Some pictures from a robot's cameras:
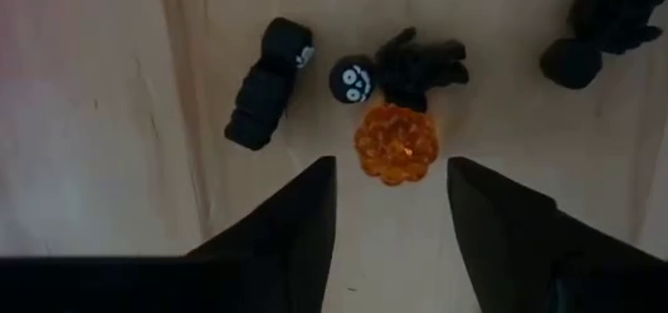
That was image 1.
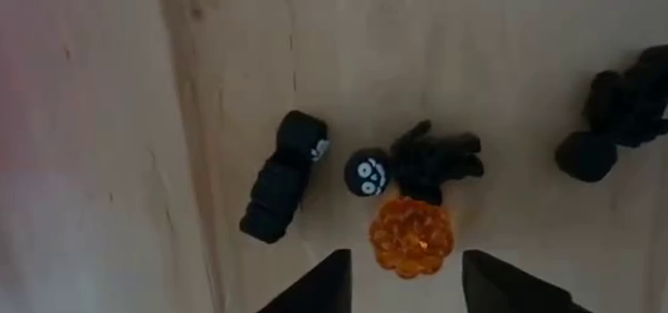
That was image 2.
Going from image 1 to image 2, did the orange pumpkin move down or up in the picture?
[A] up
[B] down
[B]

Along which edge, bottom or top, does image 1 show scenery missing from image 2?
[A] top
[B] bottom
[B]

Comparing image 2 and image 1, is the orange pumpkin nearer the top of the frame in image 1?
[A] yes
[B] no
[A]

